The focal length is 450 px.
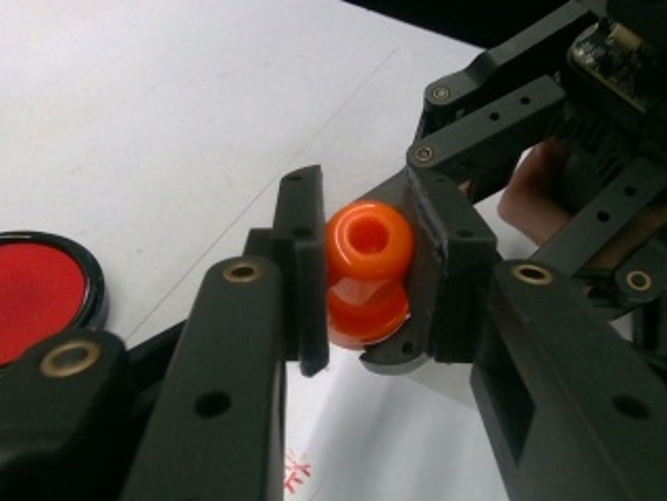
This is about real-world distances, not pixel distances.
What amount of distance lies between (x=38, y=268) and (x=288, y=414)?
0.370 ft

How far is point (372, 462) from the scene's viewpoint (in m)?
0.161

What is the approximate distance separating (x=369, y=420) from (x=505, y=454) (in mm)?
106

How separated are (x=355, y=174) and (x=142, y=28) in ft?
0.700

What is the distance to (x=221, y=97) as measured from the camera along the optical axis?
0.298 m

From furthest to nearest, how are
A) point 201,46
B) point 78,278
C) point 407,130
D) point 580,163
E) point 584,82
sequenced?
point 201,46, point 407,130, point 78,278, point 580,163, point 584,82

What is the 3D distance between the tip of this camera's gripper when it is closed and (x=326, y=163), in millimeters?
168

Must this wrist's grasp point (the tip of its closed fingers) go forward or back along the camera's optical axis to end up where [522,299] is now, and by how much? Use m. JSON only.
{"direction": "back", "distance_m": 0.040}

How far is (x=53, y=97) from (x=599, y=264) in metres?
0.295

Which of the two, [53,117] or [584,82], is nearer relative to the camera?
[584,82]

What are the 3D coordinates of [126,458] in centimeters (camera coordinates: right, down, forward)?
(-2.7, 2.7, 5.8)

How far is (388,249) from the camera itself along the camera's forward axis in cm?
9.7

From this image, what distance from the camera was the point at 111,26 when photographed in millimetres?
334

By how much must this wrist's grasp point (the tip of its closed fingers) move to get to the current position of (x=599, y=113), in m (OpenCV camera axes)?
(0.071, -0.034, 0.020)

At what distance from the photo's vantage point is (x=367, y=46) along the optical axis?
0.382m

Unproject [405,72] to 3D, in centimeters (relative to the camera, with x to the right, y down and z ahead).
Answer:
(5.8, -14.3, 36.3)

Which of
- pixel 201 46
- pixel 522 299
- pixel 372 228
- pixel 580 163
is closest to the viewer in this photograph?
pixel 522 299

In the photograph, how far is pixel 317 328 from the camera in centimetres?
8.2

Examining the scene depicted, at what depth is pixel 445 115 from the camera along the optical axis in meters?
0.139

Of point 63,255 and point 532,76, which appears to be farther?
point 63,255

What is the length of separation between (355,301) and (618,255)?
0.231 feet

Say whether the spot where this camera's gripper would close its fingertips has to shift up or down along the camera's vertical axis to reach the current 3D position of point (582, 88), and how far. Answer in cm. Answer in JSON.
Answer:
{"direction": "up", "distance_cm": 4.1}

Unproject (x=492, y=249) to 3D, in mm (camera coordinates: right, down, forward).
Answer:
(28, 0, 80)

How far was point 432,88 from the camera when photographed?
13.9 centimetres

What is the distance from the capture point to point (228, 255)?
0.211 metres

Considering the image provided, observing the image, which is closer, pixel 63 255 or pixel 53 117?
pixel 63 255

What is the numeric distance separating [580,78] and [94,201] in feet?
0.686
